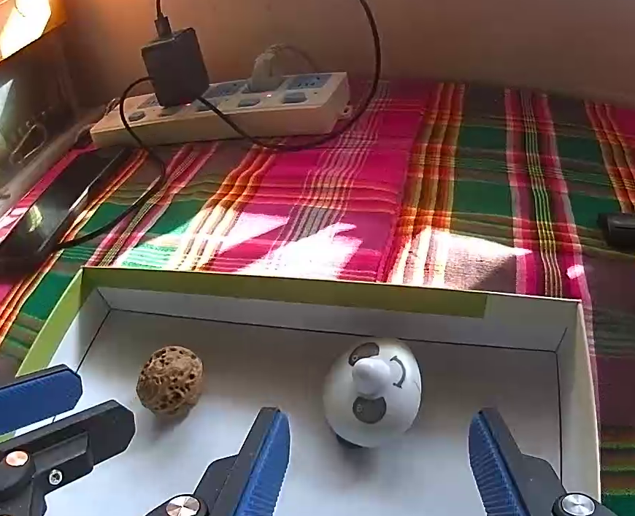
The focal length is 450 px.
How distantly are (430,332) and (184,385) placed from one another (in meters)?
0.11

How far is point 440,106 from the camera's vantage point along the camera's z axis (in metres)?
0.36

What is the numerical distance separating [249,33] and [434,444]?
0.43 m

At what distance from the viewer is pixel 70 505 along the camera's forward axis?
160 millimetres

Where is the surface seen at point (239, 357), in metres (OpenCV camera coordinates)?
(-0.037, 0.045, 0.203)

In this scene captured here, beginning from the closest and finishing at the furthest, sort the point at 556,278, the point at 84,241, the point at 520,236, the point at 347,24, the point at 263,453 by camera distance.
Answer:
1. the point at 263,453
2. the point at 556,278
3. the point at 520,236
4. the point at 84,241
5. the point at 347,24

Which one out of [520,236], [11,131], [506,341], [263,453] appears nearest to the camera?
[263,453]

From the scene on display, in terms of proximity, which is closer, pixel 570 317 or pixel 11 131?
pixel 570 317

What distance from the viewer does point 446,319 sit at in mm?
177

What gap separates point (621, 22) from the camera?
0.29 meters

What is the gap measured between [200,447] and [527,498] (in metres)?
0.14

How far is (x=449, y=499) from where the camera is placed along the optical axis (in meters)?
0.14

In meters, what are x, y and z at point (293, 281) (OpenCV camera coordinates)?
(-0.010, 0.009, 0.185)

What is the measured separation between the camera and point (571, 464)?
0.421 ft

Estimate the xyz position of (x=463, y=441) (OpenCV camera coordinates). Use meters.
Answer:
(0.055, 0.070, 0.155)

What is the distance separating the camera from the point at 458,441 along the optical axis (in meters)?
0.16

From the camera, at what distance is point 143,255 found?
27.3 centimetres

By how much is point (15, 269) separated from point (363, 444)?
30.5 cm

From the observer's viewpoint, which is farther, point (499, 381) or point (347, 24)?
point (347, 24)

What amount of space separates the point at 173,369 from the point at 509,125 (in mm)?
301

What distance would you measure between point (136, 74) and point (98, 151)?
16.7cm

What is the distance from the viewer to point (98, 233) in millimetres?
308

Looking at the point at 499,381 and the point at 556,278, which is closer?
the point at 499,381
